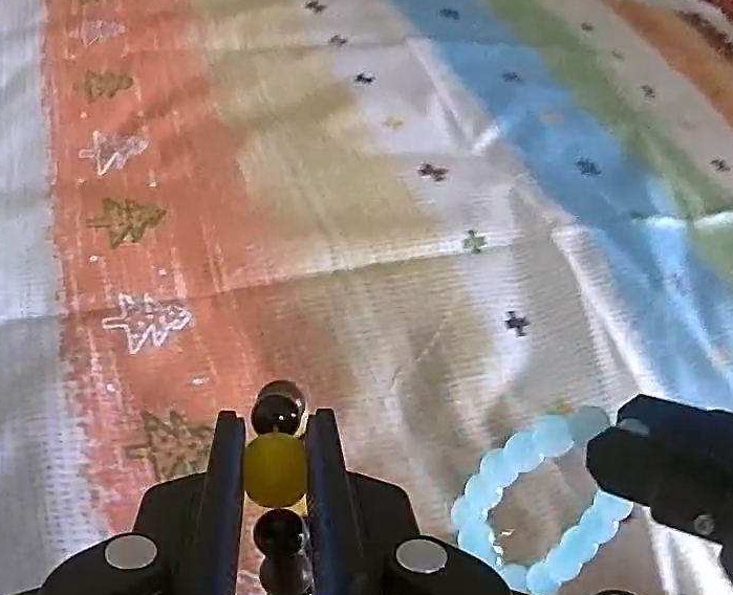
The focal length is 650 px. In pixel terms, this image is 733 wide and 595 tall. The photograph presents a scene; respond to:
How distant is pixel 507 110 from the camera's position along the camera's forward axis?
49.1cm

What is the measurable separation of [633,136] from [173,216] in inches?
15.69

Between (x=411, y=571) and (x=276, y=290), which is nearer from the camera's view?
(x=411, y=571)

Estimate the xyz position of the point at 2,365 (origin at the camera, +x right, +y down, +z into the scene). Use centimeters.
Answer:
(-16.6, 3.3, 26.1)

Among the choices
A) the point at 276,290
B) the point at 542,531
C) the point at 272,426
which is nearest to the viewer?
the point at 272,426

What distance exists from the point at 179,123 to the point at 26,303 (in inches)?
6.54

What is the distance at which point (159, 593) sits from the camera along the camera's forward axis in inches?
2.88

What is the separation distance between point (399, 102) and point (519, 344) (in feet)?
0.699

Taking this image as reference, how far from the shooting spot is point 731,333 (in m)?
0.393

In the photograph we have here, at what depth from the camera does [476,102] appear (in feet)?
1.594

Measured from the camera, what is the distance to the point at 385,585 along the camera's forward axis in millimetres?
77

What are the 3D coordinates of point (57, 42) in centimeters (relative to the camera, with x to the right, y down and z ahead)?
(-23.0, -19.5, 42.1)

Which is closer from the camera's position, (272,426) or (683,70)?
(272,426)

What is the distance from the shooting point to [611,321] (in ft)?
1.202

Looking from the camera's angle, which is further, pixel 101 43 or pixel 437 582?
pixel 101 43

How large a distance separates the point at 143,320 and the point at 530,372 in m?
0.201

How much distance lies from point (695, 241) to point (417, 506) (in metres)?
0.314

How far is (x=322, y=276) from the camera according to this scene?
1.120ft

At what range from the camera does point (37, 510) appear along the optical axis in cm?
22.5

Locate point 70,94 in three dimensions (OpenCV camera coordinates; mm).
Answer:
(-198, -139, 389)

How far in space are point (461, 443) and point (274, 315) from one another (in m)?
0.112

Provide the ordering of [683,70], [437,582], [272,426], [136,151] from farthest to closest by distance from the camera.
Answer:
[683,70], [136,151], [272,426], [437,582]

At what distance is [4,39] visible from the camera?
1.349 feet
